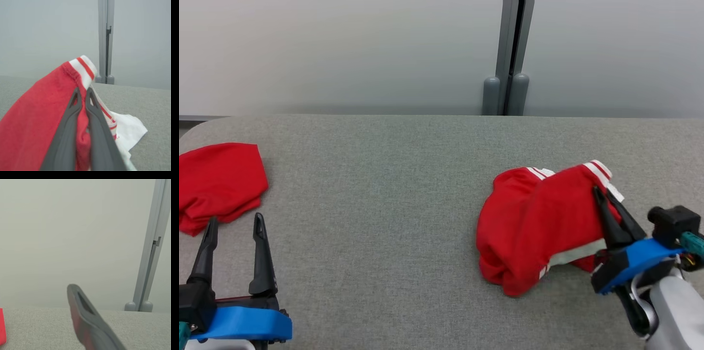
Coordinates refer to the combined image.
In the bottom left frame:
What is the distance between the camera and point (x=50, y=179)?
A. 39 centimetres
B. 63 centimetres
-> B
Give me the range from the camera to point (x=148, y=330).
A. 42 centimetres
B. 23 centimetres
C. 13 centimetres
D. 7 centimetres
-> A
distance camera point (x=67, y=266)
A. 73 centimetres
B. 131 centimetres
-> A
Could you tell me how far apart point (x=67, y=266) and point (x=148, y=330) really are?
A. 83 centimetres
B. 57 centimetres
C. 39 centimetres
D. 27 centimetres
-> C
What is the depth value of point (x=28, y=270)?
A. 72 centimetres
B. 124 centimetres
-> A
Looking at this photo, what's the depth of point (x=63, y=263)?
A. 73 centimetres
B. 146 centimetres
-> A
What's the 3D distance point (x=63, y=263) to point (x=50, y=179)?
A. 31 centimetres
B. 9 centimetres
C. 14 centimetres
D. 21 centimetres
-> A
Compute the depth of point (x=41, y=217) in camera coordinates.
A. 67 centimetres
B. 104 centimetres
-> A
